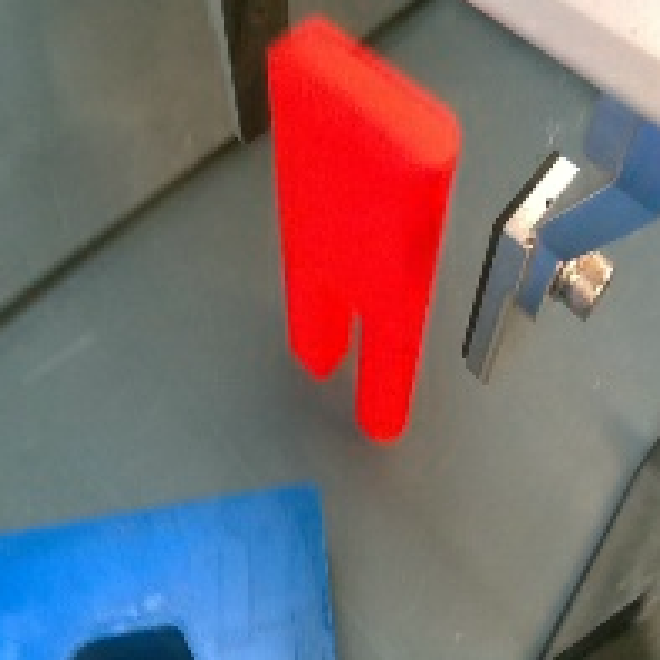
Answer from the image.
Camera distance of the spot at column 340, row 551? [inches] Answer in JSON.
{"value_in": 7}
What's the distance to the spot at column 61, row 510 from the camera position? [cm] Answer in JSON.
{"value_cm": 18}
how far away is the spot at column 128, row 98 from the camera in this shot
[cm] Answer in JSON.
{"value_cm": 23}
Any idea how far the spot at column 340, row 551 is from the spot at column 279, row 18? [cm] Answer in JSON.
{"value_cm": 13}
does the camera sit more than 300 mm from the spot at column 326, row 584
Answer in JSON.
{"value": false}
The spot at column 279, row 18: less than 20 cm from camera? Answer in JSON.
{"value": true}
